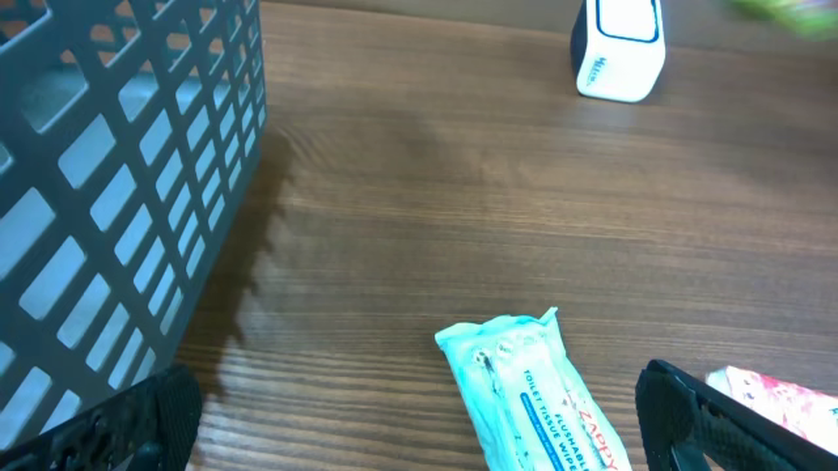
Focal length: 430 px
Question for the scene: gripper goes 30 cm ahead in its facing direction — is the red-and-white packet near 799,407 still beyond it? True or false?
false
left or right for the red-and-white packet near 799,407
right
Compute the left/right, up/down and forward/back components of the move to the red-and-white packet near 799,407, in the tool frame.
22.8 cm to the right, then 13.2 cm down, then 11.2 cm forward
